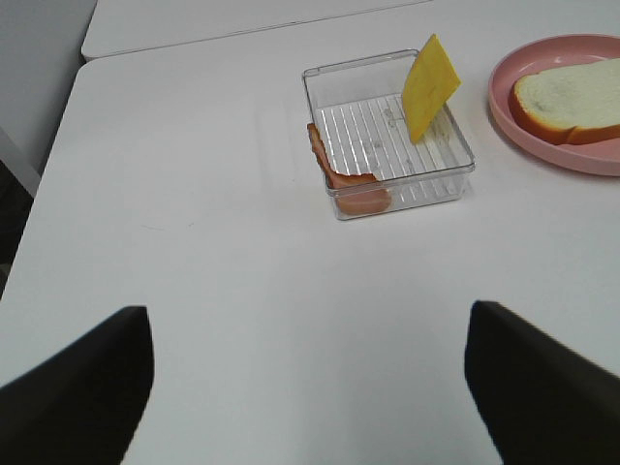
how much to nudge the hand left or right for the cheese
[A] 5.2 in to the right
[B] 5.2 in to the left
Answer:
A
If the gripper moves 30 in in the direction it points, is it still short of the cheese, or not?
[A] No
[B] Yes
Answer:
A
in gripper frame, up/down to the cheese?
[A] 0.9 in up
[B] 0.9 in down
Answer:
A
